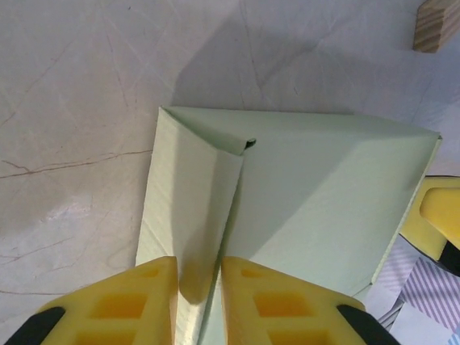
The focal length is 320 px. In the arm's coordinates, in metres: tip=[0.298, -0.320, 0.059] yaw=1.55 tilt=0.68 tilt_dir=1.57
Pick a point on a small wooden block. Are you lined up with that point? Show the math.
Small wooden block: at (437, 25)
Where the gripper would land if lowered straight down: (199, 273)
Offset right in the image ≈ 0.198 m
Offset up in the image ≈ 0.059 m
Image right, in the arm's axes = (cos(yaw), sin(yaw)) = (cos(1.55), sin(1.55)) = (0.021, 1.000)
Image up, in the arm's axes = (-sin(yaw), cos(yaw)) = (-1.000, 0.021)
Move = offset right * image right + offset up * image up = 0.198 * (0.021, 1.000) + 0.059 * (-1.000, 0.021) = (-0.055, 0.199) m
New position = tip + move = (0.298, -0.320) + (-0.055, 0.199) = (0.243, -0.121) m
Distance to move = sqrt((-0.055)^2 + 0.199^2) = 0.206 m
Lined up (within 0.02 m)? 0.206 >= 0.02, so no
